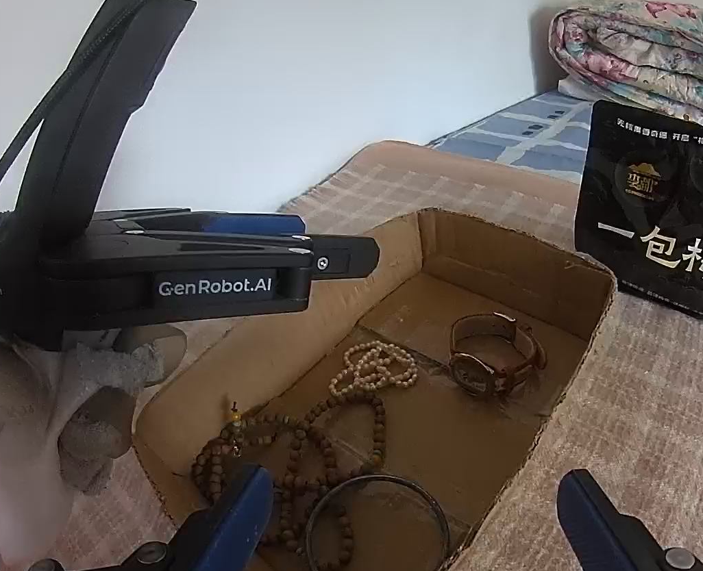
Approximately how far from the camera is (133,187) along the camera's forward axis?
37.9cm

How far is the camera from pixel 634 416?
20.5cm

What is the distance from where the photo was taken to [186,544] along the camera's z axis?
72mm

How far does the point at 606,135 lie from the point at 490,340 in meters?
0.181

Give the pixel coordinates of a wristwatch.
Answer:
[492, 357]

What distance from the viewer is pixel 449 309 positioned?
1.008 ft

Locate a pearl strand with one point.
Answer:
(372, 366)

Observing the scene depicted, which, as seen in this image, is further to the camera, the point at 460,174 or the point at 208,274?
the point at 460,174

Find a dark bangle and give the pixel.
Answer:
[377, 539]

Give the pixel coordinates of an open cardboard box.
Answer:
(577,315)

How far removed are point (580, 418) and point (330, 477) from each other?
15.1 centimetres

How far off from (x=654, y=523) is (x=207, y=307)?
230mm

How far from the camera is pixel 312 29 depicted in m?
0.463

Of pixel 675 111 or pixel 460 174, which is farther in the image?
pixel 675 111

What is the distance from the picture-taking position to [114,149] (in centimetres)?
10.5

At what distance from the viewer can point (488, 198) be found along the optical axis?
0.448m

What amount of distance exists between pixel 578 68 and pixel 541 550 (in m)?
1.051

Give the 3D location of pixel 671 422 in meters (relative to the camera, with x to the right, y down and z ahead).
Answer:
(0.195, 0.078, 0.194)

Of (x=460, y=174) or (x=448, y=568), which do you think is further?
(x=460, y=174)

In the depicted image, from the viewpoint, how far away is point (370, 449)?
0.228 meters

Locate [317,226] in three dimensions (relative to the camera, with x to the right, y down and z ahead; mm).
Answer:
(-38, -65, 463)
